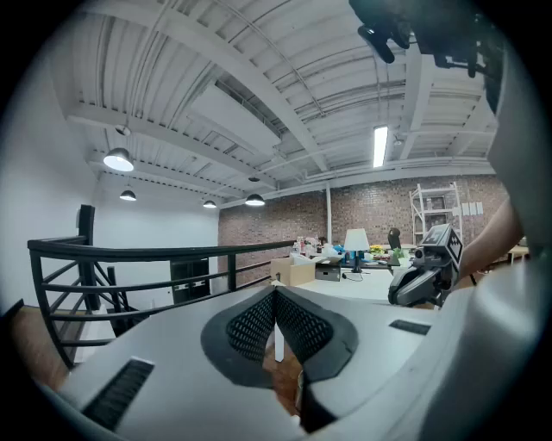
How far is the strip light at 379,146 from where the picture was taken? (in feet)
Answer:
Around 5 feet.
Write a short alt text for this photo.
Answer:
A fisheye view from a gripper of a room with a white beamed ceiling, a brick wall, a black railing and a cluttered table.
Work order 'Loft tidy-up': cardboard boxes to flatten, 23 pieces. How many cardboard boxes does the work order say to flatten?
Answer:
The work order says to flatten 23 cardboard boxes.
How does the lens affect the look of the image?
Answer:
It gives a wide fisheye view with curved lines and dark, rounded corners.
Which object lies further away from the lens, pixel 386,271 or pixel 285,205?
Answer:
Pixel 285,205, I'd say.
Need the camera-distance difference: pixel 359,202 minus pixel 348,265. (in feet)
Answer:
Something like 6 feet.
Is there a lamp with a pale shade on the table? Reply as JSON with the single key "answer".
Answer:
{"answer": "yes"}
